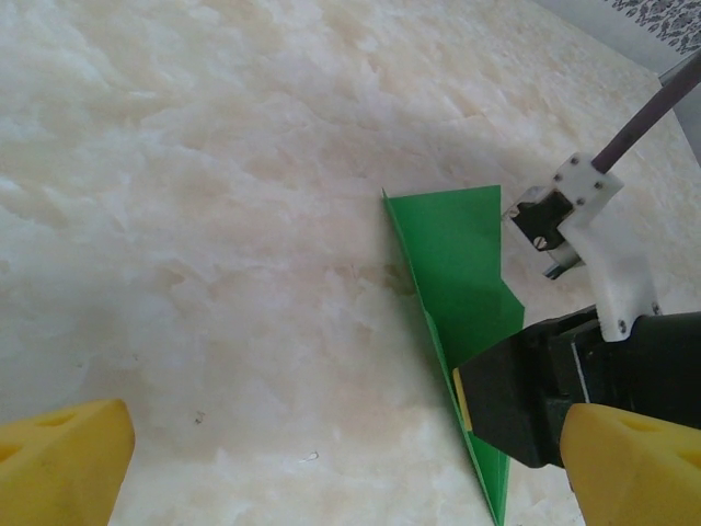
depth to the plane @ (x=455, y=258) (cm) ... 26.1
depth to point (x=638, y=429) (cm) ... 7.8
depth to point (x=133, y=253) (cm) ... 20.2
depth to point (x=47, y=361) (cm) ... 17.1
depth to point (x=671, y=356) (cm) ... 15.5
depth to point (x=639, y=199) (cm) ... 49.7
